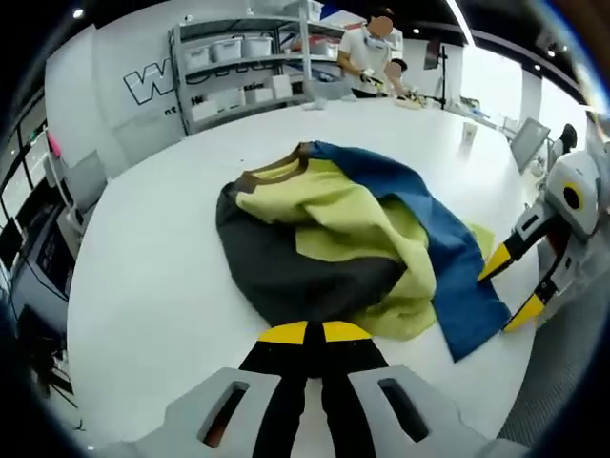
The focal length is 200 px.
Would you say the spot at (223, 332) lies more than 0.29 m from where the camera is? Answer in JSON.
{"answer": false}

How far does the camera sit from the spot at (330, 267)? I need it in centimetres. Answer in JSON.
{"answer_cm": 15.2}

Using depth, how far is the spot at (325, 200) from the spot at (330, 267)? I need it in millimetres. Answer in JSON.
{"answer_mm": 75}

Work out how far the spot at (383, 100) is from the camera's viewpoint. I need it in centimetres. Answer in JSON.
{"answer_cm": 131.0}

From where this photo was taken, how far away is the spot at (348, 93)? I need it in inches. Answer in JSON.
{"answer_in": 51.4}

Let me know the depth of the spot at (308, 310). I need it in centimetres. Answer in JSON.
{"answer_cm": 13.3}

